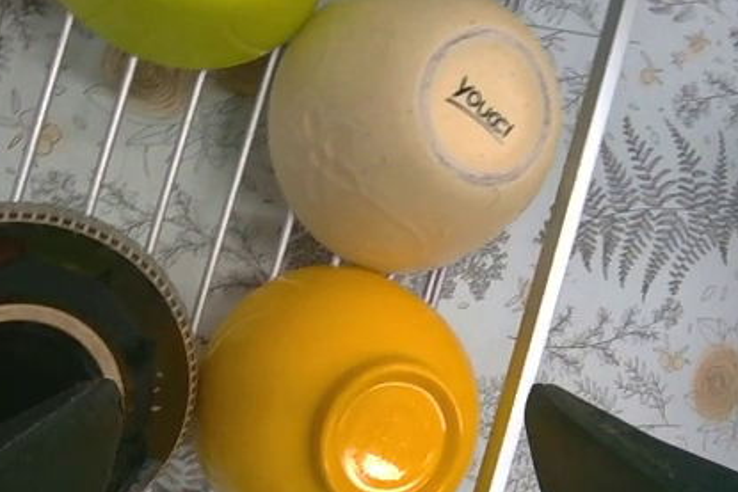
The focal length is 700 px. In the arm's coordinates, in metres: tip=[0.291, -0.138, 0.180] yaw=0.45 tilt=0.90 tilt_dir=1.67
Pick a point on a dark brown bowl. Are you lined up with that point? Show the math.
Dark brown bowl: at (13, 354)
Going straight down, the gripper lands at: (204, 352)
Gap right in the image ~ -0.060 m
Gap up in the image ~ 0.006 m
Image right, in the arm's axes = (cos(yaw), sin(yaw)) = (cos(0.45), sin(0.45)) = (0.900, 0.435)
Image up, in the arm's axes = (-sin(yaw), cos(yaw)) = (-0.435, 0.900)
Move = gap right * image right + gap up * image up = -0.060 * (0.900, 0.435) + 0.006 * (-0.435, 0.900) = (-0.057, -0.021) m
Goal = tip + move = (0.291, -0.138) + (-0.057, -0.021) = (0.234, -0.159) m
Distance to move = sqrt((-0.057)**2 + (-0.021)**2) = 0.061 m
Lined up (within 0.02 m)? 0.061 >= 0.02, so no
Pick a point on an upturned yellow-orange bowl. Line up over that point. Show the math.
Upturned yellow-orange bowl: at (338, 411)
Going straight down, the gripper lands at: (204, 352)
Gap right in the image ~ 0.031 m
Gap up in the image ~ -0.015 m
Image right, in the arm's axes = (cos(yaw), sin(yaw)) = (cos(0.45), sin(0.45)) = (0.900, 0.435)
Image up, in the arm's axes = (-sin(yaw), cos(yaw)) = (-0.435, 0.900)
Move = gap right * image right + gap up * image up = 0.031 * (0.900, 0.435) + (-0.015) * (-0.435, 0.900) = (0.034, 0.000) m
Goal = tip + move = (0.291, -0.138) + (0.034, 0.000) = (0.325, -0.138) m
Distance to move = sqrt(0.034**2 + 0.000**2) = 0.034 m
Already lined up (within 0.02 m)? 0.034 >= 0.02, so no
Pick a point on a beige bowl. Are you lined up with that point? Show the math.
Beige bowl: at (413, 123)
Going straight down, the gripper lands at: (204, 352)
Gap right in the image ~ 0.051 m
Gap up in the image ~ 0.074 m
Image right, in the arm's axes = (cos(yaw), sin(yaw)) = (cos(0.45), sin(0.45)) = (0.900, 0.435)
Image up, in the arm's axes = (-sin(yaw), cos(yaw)) = (-0.435, 0.900)
Move = gap right * image right + gap up * image up = 0.051 * (0.900, 0.435) + 0.074 * (-0.435, 0.900) = (0.014, 0.089) m
Goal = tip + move = (0.291, -0.138) + (0.014, 0.089) = (0.305, -0.049) m
Distance to move = sqrt(0.014**2 + 0.089**2) = 0.090 m
Lined up (within 0.02 m)? 0.090 >= 0.02, so no
